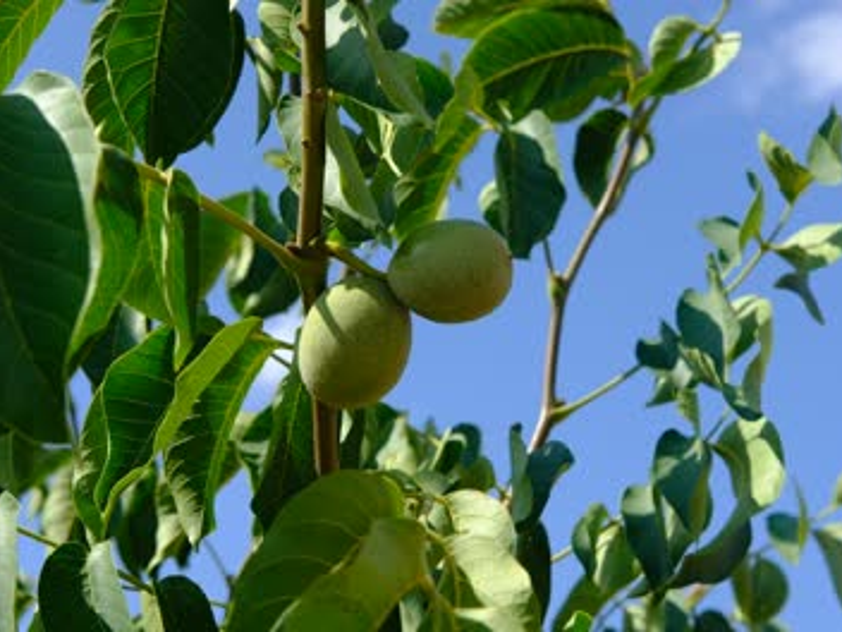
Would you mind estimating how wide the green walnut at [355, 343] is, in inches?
1.4
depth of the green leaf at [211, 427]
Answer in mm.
945
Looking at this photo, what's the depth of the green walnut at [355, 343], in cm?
88.0
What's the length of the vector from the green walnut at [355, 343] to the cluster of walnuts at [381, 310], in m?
0.020
